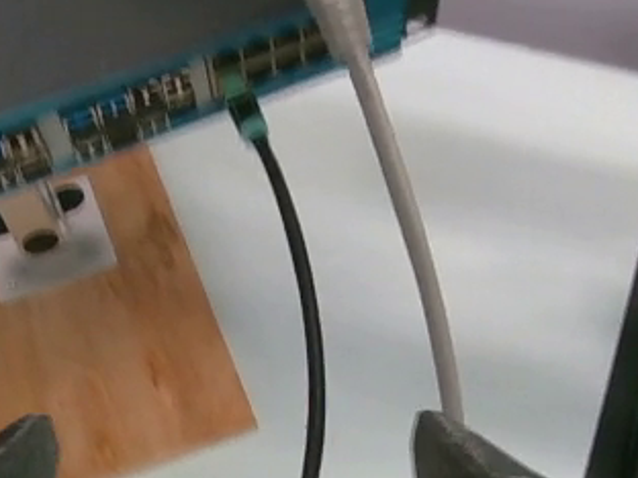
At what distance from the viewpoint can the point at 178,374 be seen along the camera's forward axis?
57.9cm

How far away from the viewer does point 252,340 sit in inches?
23.87

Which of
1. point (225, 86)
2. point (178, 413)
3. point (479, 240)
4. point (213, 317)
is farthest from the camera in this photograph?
point (479, 240)

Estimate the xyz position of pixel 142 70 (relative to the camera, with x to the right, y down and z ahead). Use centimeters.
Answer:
(-7.3, -6.8, 33.1)

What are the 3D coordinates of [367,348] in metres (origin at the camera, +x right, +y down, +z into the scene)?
(0.035, 0.083, 0.604)

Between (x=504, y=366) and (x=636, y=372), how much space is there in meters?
0.095

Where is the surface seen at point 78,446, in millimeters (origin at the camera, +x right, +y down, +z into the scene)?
(-171, 147, 544)

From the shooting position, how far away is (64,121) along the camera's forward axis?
0.328 m

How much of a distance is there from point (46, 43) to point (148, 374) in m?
0.301

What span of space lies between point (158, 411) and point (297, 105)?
32.5 cm

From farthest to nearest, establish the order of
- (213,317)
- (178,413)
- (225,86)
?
(213,317), (178,413), (225,86)

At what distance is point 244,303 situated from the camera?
2.056 ft

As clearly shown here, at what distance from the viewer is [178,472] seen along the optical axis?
0.542m

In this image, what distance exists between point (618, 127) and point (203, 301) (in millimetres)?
394

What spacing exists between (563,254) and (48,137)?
448mm

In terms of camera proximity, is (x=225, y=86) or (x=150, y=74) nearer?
(x=150, y=74)

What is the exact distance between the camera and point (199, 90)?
0.356 metres

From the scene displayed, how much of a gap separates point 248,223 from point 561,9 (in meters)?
0.383

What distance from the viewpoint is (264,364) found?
594mm

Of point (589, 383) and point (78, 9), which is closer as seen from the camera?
point (78, 9)

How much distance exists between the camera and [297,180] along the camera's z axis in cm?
70.0

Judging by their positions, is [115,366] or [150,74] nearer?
[150,74]

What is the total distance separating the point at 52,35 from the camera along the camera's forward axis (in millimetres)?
342
